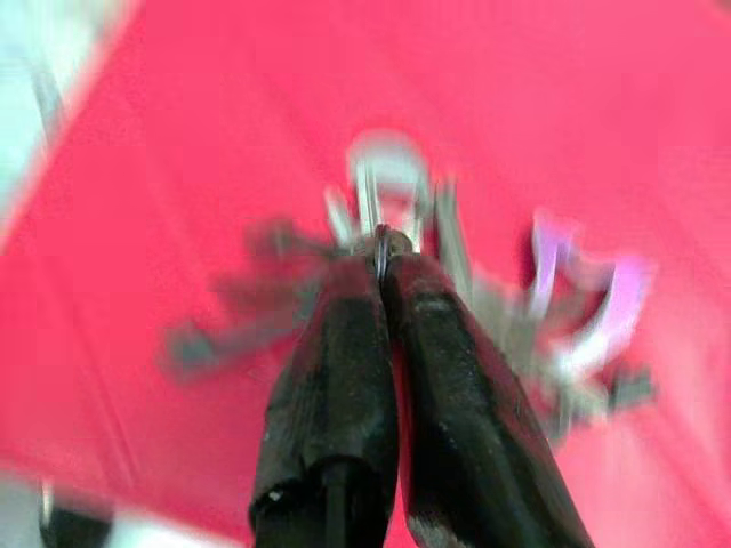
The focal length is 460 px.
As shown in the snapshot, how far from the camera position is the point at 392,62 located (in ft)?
0.608

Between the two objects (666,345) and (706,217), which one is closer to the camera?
(666,345)

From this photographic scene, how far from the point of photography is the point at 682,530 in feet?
0.474

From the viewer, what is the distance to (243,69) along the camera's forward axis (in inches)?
6.84

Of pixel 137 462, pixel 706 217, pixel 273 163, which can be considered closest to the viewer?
pixel 137 462

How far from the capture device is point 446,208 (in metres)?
0.164

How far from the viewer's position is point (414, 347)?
0.062m

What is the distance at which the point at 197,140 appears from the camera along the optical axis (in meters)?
0.159

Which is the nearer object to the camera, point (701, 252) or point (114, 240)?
point (114, 240)

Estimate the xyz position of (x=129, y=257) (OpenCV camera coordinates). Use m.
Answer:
(-0.071, -0.004, 0.140)

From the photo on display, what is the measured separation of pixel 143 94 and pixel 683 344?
0.210m

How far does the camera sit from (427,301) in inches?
2.68

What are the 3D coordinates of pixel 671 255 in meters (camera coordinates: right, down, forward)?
(0.118, -0.006, 0.175)

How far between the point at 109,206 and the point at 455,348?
0.429 ft

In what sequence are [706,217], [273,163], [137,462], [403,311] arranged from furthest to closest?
[706,217], [273,163], [137,462], [403,311]

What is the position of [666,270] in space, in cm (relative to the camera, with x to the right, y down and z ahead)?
(11.6, 0.0, 17.4)

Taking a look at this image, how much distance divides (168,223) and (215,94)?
0.178 ft

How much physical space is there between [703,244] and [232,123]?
0.183m

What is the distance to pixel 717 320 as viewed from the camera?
6.42 inches

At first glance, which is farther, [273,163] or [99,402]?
[273,163]

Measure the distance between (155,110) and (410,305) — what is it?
138 mm

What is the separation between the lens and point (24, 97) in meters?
0.769

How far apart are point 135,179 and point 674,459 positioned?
0.652 ft
